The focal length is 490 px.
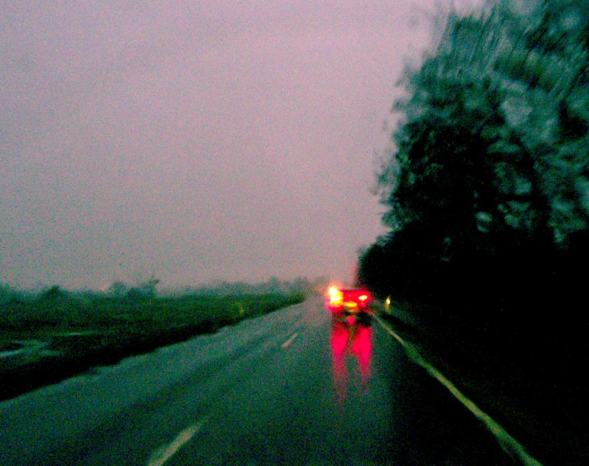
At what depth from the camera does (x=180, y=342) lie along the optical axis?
17.1 metres

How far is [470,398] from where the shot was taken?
623cm

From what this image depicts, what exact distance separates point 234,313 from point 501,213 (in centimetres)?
1556

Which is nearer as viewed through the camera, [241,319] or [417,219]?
[241,319]

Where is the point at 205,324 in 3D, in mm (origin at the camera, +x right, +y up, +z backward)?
(-4346, -4552, -24669)

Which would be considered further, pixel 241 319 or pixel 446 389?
pixel 241 319

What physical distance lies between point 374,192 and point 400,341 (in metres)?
10.8

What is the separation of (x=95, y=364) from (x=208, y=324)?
40.2 ft

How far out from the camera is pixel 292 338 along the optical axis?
49.4 ft

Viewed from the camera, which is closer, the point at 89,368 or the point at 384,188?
the point at 89,368

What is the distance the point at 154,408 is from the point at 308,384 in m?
2.34

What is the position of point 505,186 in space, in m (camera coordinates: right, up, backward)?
(8.36, 1.77, -18.97)

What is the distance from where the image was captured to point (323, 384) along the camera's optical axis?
24.4ft

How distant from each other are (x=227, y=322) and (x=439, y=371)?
745 inches

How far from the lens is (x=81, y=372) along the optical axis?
11313mm

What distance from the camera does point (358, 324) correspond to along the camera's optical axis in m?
20.9

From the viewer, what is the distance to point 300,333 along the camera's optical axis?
656 inches

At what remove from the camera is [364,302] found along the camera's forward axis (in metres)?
20.8

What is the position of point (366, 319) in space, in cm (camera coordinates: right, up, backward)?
(318, -373, -2086)

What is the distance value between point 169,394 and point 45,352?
20.3 m

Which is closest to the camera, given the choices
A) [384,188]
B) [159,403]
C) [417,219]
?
[159,403]

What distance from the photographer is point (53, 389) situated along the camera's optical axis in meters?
8.83

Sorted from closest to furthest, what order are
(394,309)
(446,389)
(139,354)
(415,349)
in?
(446,389)
(415,349)
(139,354)
(394,309)
